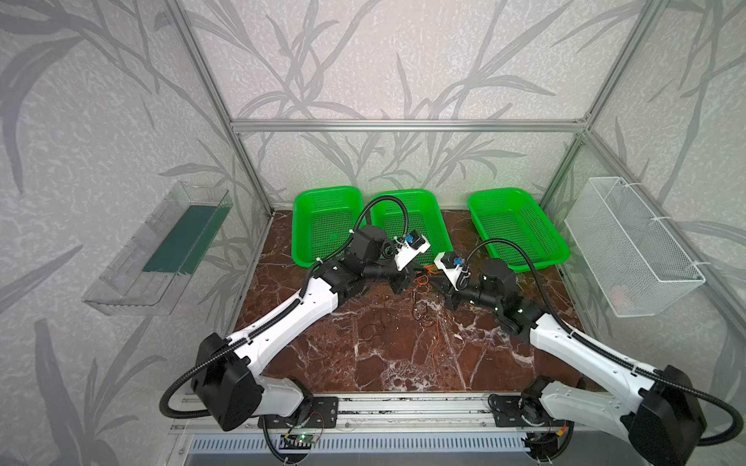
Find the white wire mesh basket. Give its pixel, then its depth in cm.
(642, 272), 63.4 cm
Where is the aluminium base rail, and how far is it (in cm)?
(359, 413), 76.7 cm
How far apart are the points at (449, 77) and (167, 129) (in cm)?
78.8
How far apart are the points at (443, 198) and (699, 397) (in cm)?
94.5
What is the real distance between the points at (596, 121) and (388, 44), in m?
0.714
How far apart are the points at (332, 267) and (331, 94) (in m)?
0.619
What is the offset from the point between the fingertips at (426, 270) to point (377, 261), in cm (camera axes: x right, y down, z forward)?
-11.8, -3.4, -10.4
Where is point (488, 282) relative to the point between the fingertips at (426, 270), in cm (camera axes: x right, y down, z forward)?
11.4, 0.8, -12.3
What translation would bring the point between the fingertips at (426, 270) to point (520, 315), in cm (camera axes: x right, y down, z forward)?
17.0, 7.1, -15.0
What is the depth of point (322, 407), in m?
0.754
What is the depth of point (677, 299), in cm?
65.4
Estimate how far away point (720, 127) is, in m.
0.599
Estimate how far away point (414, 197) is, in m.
1.181
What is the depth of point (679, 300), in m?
0.657
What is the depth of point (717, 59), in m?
0.606
